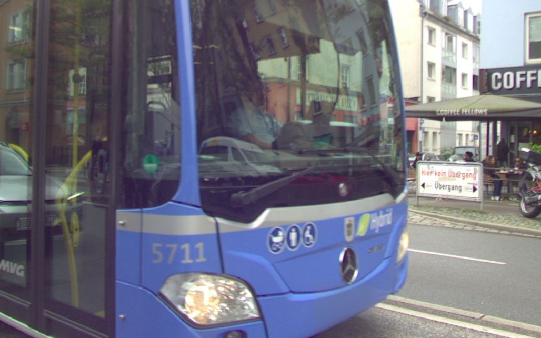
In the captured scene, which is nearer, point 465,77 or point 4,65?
point 4,65

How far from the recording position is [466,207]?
13051 mm

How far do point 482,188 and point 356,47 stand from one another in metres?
8.34

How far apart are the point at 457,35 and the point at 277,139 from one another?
4928 cm

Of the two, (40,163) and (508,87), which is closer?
(40,163)

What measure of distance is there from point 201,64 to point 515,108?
37.8 feet

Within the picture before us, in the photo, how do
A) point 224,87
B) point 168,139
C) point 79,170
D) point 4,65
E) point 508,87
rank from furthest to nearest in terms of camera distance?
1. point 508,87
2. point 79,170
3. point 224,87
4. point 4,65
5. point 168,139

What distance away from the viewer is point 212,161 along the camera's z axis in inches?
108

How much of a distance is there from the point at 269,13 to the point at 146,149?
63.3 inches

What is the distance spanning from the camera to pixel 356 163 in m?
4.04

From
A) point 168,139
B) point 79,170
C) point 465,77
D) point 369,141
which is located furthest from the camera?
point 465,77

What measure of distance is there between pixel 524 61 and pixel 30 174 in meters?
20.5

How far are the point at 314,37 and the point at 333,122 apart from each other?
2.47 feet

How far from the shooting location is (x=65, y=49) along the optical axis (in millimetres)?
2478

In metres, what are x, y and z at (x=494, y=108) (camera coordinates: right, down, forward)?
(5.96, -1.59, 14.52)

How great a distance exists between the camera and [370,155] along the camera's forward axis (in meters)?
4.18

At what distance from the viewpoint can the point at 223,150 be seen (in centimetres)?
430

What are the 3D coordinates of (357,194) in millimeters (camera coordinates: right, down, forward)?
(618, 174, 3863)

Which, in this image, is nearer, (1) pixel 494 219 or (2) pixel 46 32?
(2) pixel 46 32

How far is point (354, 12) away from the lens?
419cm

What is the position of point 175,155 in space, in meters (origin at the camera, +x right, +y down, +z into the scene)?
(-0.45, -0.06, 2.44)

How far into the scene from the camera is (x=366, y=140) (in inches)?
164

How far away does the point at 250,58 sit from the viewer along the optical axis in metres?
4.85
